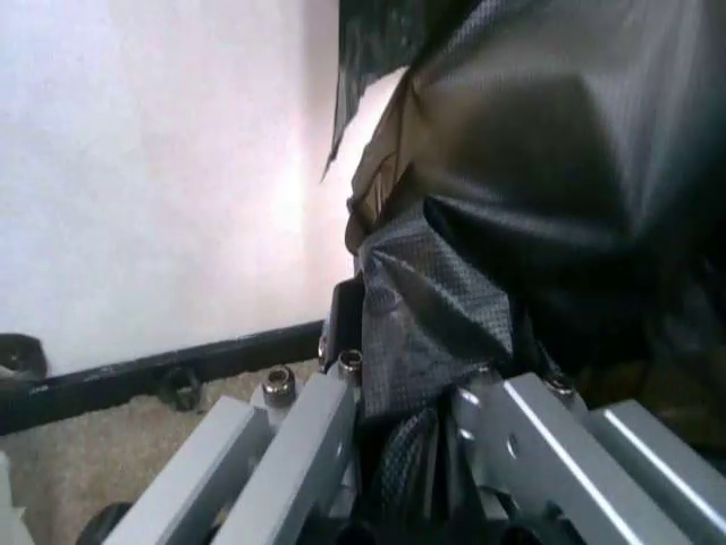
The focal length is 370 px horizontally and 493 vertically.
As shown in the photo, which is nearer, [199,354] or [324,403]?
[324,403]

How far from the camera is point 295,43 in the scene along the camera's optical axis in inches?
11.13

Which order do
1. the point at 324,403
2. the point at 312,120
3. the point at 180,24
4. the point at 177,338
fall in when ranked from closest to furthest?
the point at 324,403, the point at 180,24, the point at 312,120, the point at 177,338

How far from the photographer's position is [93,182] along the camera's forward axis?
0.291 meters

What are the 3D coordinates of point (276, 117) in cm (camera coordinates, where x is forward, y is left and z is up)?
(31.0, 7.2, 10.1)

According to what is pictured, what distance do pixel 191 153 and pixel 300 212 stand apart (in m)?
0.108

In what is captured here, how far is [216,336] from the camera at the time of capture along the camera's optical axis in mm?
429

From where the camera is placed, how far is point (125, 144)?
283mm

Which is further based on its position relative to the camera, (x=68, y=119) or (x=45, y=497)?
(x=45, y=497)

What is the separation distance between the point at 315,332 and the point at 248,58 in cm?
26.5

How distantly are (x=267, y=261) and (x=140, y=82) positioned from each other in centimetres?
17.0

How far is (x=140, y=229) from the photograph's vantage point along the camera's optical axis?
1.070ft

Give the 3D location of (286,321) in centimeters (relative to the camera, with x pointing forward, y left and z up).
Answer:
(45.3, 9.2, -4.2)

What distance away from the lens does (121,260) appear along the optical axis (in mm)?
337

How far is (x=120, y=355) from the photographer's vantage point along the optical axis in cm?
39.9

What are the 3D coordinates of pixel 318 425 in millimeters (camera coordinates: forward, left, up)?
(75, 9, -23)

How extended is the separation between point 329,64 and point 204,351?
0.284m

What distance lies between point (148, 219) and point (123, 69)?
3.96 inches

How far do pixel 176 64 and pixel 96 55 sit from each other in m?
0.049

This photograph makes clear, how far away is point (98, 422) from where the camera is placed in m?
0.410

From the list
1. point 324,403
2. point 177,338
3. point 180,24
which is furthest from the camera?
point 177,338

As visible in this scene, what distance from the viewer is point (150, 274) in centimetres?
35.5

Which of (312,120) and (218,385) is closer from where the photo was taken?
(312,120)
